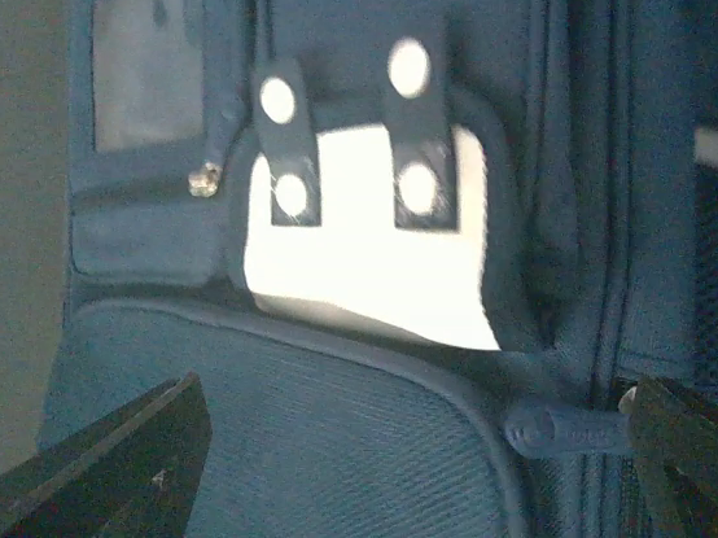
Operator: does the bag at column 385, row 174 fall within 4 cm of gripper tips
(Y/N)
Robot: N
